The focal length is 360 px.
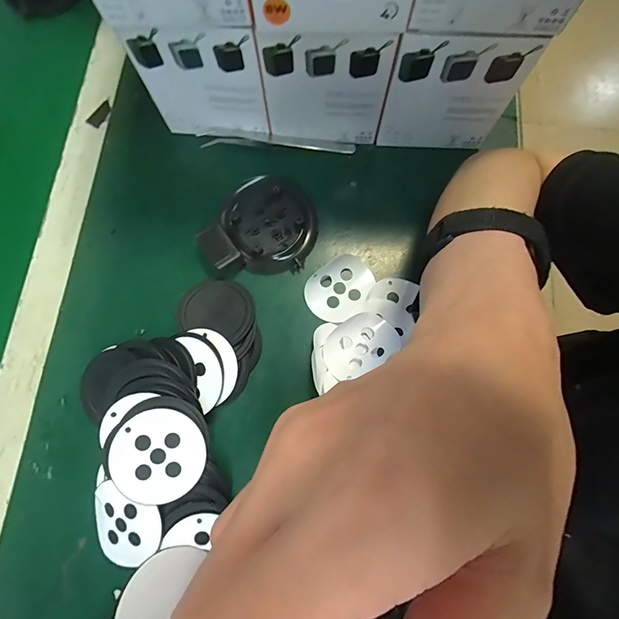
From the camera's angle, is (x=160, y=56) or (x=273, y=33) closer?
(x=273, y=33)

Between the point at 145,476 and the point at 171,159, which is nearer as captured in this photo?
the point at 145,476

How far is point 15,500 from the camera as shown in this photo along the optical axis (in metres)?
0.271

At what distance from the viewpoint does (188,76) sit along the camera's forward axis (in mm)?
282

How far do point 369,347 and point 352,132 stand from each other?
198 millimetres

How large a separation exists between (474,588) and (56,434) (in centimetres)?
32.0

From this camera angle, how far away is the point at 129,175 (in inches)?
13.18

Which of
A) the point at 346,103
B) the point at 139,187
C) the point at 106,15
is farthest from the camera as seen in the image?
the point at 139,187

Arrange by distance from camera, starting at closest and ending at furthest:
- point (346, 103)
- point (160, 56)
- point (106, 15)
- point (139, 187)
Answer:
1. point (106, 15)
2. point (160, 56)
3. point (346, 103)
4. point (139, 187)

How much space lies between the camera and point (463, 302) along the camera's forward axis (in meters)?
0.138

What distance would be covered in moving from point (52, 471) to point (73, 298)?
0.139 m

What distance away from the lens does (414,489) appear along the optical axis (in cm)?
6.4

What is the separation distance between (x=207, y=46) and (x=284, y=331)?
21.7 centimetres

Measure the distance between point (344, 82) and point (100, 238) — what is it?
248 mm

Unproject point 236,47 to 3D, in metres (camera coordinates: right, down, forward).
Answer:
(-0.052, -0.185, 0.253)

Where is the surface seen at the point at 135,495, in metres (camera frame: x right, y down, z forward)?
(-0.117, 0.126, 0.242)

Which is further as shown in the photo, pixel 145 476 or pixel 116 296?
pixel 116 296

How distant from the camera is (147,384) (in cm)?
25.7

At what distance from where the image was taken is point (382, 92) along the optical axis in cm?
28.5

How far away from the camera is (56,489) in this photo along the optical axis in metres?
0.273

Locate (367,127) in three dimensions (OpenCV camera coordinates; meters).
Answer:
(0.053, -0.164, 0.323)

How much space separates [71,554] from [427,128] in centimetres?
44.1

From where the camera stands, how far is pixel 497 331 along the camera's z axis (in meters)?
0.115
